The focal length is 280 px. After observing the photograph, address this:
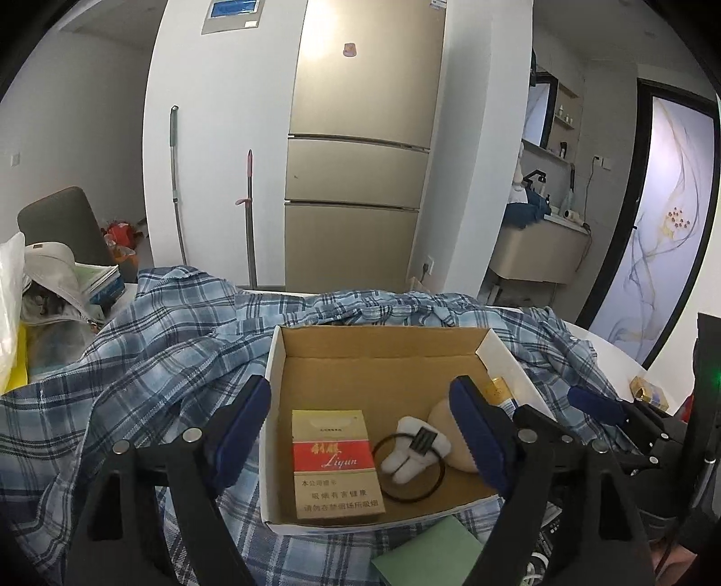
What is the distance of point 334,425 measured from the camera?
0.192 metres

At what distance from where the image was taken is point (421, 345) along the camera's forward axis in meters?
0.295

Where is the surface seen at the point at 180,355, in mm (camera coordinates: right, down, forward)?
(-178, 51, 230)

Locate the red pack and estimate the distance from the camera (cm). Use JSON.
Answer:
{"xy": [335, 464], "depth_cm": 16.4}

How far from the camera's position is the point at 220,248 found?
1.465m

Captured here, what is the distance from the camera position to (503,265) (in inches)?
54.14

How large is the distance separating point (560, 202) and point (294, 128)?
1.959 m

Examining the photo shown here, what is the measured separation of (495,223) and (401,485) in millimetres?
1323

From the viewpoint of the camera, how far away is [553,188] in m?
1.557

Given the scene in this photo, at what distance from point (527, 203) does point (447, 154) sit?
18.91 inches

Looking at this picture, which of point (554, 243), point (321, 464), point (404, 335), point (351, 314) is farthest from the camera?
point (554, 243)

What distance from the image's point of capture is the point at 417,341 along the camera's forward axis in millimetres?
293

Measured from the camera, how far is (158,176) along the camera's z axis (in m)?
1.139

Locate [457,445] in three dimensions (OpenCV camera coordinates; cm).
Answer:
(7.8, 11.4, 19.4)

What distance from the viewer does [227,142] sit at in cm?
114.9

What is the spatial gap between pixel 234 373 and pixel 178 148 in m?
1.521

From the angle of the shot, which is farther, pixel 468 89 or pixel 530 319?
pixel 468 89

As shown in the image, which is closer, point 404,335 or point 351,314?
point 404,335
